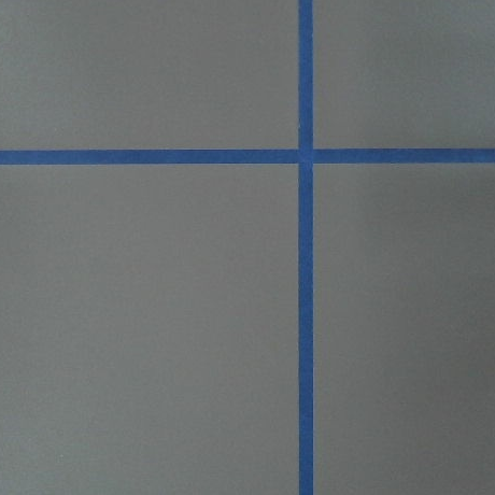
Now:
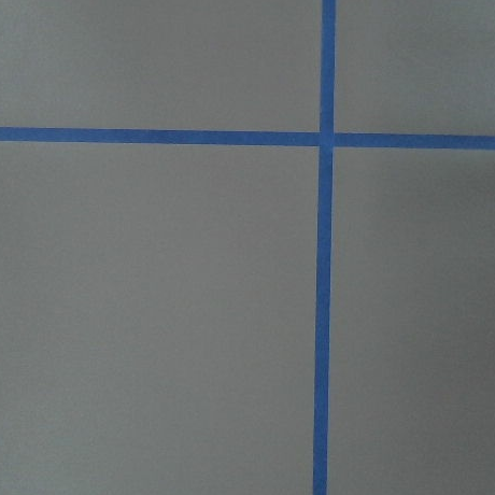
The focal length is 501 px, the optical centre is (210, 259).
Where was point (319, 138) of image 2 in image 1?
[298, 155]
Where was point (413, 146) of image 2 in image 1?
[395, 161]
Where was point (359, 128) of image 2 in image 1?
[340, 143]
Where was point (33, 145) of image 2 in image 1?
[4, 169]
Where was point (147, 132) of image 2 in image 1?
[122, 153]
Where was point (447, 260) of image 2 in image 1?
[432, 277]
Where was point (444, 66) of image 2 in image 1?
[426, 77]
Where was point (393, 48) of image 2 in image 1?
[372, 60]
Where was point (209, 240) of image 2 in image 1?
[188, 262]
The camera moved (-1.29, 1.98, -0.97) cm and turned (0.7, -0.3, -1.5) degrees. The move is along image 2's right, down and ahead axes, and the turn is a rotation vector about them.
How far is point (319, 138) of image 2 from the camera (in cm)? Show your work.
In image 1: (298, 155)
Lens distortion: small
Without the rotation = (298, 155) rotated by (-0.7, 0.3, 1.5) degrees = (303, 164)
Disparity in y = 164 - 138 = 26 px
Pixels from centre = 164 - 259 = -95 px
Depth = (focal length * move down - pixels from centre * move ahead) / disparity = (501 * 1.98 - (-95) * (-0.97)) / 26 = (991.98 - 92.15) / 26 = 899.83 / 26 = 34.6 cm
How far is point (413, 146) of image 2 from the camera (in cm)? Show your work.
In image 1: (395, 161)
Lens distortion: small
Without the rotation = (395, 161) rotated by (-0.7, 0.3, 1.5) degrees = (400, 172)
Disparity in y = 172 - 146 = 26 px
Pixels from centre = 172 - 259 = -87 px
Depth = (focal length * move down - pixels from centre * move ahead) / disparity = (501 * 1.98 - (-87) * (-0.97)) / 26 = (991.98 - 84.39) / 26 = 907.59 / 26 = 34.9 cm
